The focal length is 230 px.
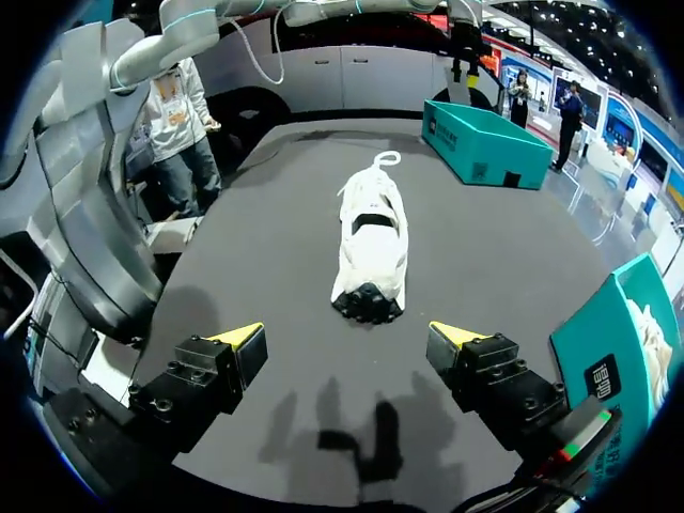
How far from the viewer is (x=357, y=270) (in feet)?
0.700

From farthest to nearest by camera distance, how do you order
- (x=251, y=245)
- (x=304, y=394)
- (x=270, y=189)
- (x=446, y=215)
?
(x=270, y=189), (x=446, y=215), (x=251, y=245), (x=304, y=394)

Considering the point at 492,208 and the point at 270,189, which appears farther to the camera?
the point at 270,189

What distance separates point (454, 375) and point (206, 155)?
1550 millimetres

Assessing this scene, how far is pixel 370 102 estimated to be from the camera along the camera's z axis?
2277 mm

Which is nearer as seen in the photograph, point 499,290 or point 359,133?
point 499,290

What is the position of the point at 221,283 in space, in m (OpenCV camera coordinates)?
(-0.195, 0.059, 0.313)

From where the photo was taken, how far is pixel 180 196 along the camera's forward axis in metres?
1.100

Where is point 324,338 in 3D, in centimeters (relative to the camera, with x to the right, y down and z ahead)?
(-2.7, 11.0, 25.3)

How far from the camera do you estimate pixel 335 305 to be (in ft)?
0.903

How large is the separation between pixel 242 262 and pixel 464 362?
1.145 ft

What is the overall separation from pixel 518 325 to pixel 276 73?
287.6cm

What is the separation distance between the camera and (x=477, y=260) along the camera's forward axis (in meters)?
0.325

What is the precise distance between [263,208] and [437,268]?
354mm

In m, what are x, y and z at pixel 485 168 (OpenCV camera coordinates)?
(0.336, -0.188, 0.453)

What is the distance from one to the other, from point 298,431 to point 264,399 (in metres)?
0.053

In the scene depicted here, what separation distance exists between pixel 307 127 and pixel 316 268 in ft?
2.551

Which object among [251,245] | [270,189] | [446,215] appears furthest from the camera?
[270,189]

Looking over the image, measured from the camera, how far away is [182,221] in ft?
2.697

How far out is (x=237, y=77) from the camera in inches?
74.30

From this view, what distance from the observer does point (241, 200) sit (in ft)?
1.577

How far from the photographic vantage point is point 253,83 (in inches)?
78.28

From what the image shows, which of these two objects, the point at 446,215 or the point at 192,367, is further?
the point at 446,215
